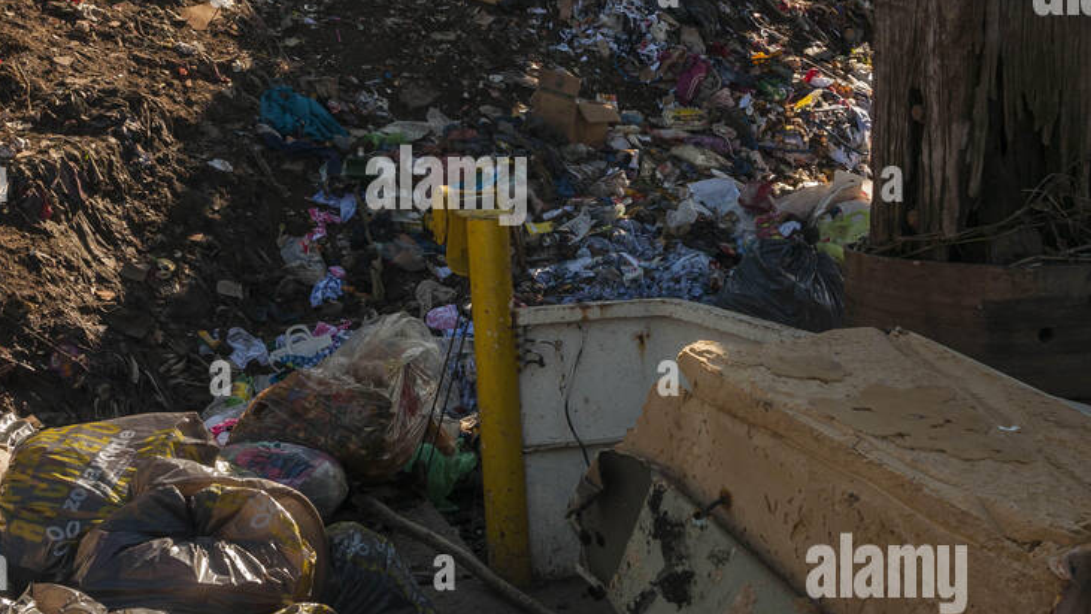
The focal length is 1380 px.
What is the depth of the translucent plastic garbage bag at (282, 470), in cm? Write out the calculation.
Endpoints: (230, 444), (344, 504)
True span ~ 38.8 cm
Span in pixels = sqrt((344 - 230)**2 + (504 - 444)**2) = 129 px
Distance from the camera = focal length * true span / span in pixels = 1380 * 38.8 / 129 = 415.1 cm
